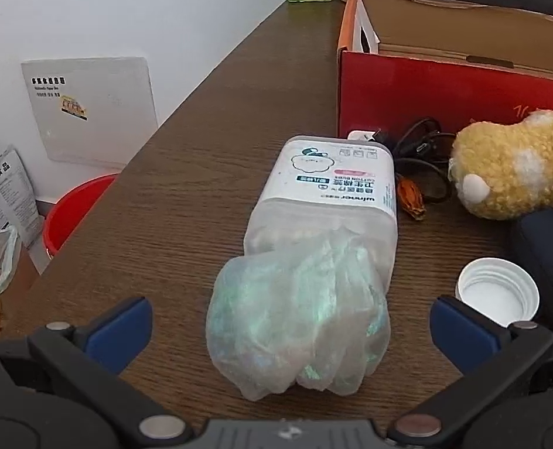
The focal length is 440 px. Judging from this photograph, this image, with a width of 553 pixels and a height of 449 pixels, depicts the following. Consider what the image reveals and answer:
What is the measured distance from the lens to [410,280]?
21.2cm

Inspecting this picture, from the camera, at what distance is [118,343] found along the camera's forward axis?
113 millimetres

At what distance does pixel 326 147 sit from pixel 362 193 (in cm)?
4.4

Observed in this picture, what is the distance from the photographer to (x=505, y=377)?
0.072 m

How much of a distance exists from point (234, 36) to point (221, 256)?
0.730m

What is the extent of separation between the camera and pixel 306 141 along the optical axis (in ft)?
0.764

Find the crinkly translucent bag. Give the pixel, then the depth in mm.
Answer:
[296,318], 136 mm

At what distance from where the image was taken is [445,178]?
0.257 meters

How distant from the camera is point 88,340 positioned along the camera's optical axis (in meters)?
0.099

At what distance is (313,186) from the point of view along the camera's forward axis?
200mm

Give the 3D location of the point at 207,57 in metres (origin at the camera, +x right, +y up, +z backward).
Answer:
(-0.150, 0.356, -0.883)

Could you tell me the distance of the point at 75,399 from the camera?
0.072m

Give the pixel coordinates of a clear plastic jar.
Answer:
[328,198]

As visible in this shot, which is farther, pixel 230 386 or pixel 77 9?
pixel 77 9

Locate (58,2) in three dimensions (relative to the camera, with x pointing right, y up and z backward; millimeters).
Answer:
(-537, 525, -868)

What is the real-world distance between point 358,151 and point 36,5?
105.9cm

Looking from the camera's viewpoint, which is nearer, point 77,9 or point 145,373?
point 145,373

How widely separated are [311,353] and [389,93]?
7.53 inches

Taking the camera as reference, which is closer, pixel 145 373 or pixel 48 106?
pixel 145 373
